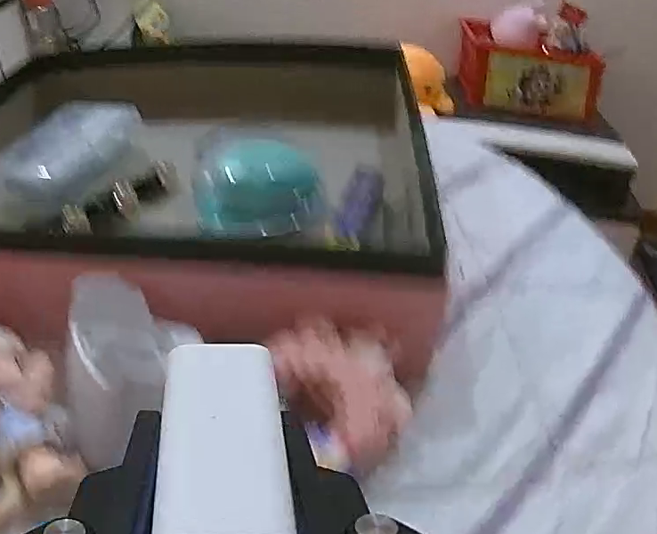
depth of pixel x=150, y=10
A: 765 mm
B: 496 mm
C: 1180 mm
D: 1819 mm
C
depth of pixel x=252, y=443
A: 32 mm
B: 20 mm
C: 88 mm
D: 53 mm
C
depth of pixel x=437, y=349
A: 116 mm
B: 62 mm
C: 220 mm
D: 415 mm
C
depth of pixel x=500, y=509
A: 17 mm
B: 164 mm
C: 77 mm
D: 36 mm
B
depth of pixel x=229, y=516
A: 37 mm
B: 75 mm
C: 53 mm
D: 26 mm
B
